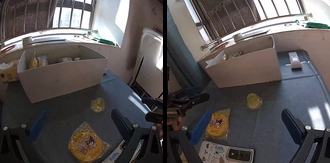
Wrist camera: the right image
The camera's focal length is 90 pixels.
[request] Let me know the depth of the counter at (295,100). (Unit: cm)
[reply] 20.1
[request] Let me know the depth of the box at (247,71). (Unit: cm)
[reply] 29.0
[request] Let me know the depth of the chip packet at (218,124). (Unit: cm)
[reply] 20.8
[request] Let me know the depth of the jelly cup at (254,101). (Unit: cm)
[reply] 23.8
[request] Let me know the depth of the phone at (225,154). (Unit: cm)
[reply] 13.8
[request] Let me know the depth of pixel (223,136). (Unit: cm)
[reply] 18.5
